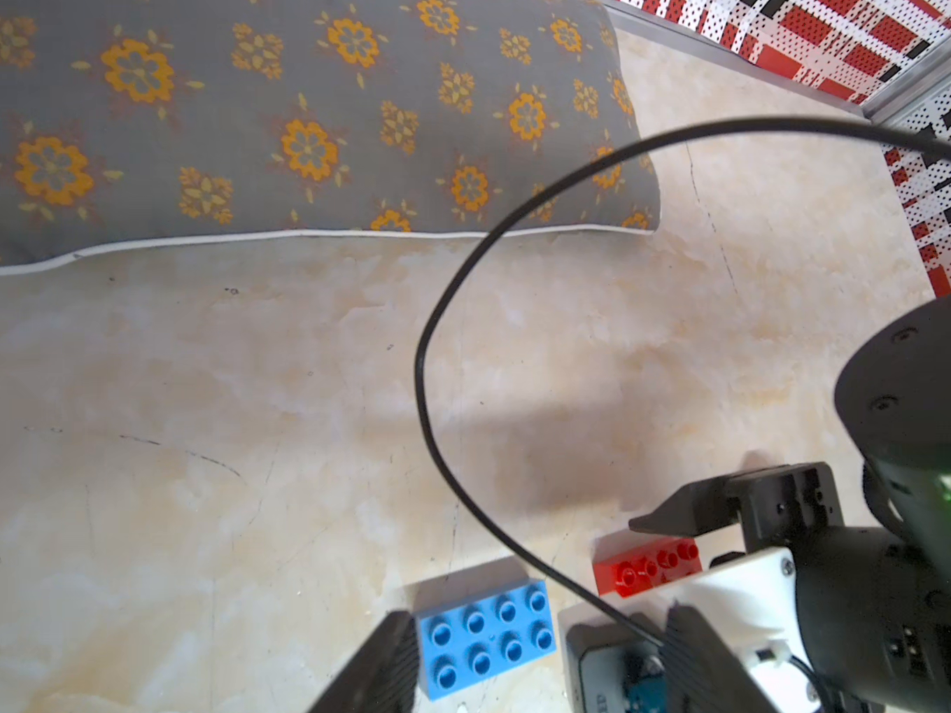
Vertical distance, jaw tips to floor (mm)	157
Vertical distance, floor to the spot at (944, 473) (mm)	194
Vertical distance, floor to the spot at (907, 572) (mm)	151
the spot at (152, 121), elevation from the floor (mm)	51
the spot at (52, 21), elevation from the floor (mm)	53
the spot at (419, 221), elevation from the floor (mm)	23
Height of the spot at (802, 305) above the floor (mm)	0
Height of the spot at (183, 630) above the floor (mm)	0
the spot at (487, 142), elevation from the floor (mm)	47
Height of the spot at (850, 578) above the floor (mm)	133
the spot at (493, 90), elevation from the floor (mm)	58
